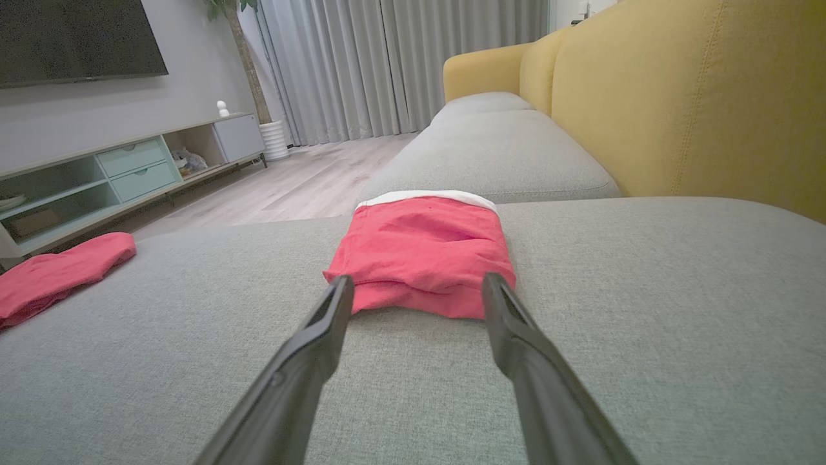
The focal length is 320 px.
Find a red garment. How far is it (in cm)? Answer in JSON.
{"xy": [423, 246], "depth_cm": 26.2}
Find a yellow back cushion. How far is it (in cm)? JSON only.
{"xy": [689, 101], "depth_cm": 47.4}
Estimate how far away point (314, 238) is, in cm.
42.1
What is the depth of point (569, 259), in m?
0.29
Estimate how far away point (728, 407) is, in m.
0.16
